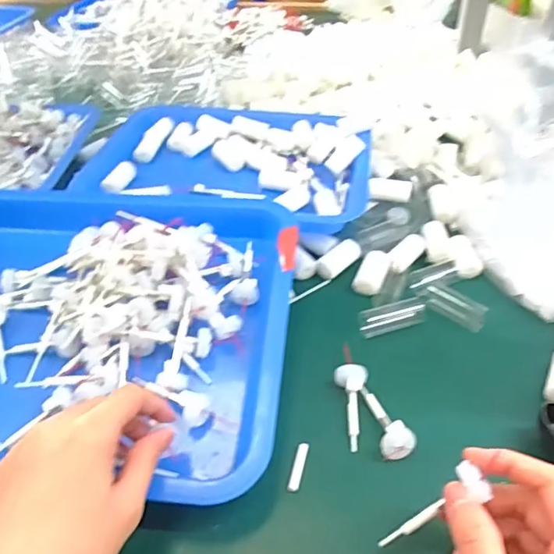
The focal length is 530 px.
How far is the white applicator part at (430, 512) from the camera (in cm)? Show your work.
Opposite edges: (379, 547), (467, 460)
Actual span ≈ 6.4 cm
Apparent span = √((467 − 379)² + (547 − 460)²) = 124 px
Distance = focal length × actual span / apparent span = 530 × 6.4 / 124 = 27.4 cm
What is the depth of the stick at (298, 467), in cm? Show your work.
Opposite edges: (304, 442), (292, 492)
Actual span ≈ 3.2 cm
Apparent span = √((304 − 292)² + (492 − 442)²) = 51 px
Distance = focal length × actual span / apparent span = 530 × 3.2 / 51 = 33.3 cm
